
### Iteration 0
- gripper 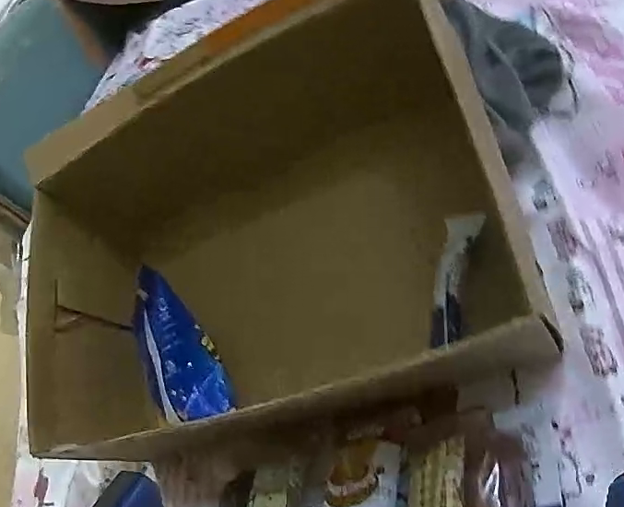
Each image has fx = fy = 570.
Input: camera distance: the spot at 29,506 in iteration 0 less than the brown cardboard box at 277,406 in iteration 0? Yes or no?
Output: no
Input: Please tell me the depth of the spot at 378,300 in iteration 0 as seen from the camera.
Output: The camera is 12.3 inches from the spot at 378,300 in iteration 0.

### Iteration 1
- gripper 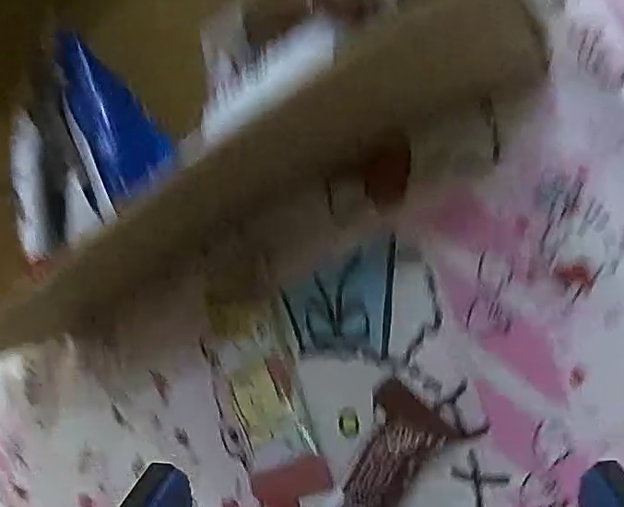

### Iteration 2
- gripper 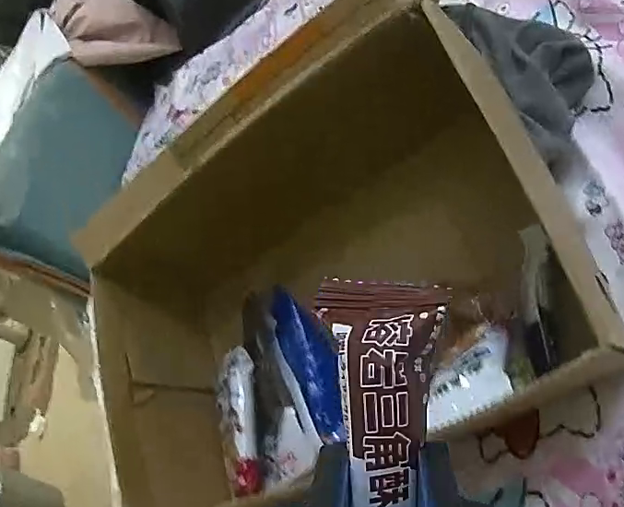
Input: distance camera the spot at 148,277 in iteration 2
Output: Roughly 15.7 inches from the viewpoint.
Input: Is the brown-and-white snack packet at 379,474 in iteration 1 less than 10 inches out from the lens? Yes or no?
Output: yes
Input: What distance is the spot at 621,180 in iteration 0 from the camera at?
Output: Roughly 11.1 inches.
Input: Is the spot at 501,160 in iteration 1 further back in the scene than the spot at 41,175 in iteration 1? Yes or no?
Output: no
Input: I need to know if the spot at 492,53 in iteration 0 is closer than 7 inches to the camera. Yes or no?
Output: no
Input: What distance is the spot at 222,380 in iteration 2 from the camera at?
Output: Depth: 15.3 inches.
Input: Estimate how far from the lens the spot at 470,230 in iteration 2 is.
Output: It's 12.3 inches away.
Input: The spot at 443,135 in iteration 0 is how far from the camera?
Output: The spot at 443,135 in iteration 0 sits about 12.9 inches away.
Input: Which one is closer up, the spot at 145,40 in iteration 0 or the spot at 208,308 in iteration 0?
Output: I'd say the spot at 208,308 in iteration 0.
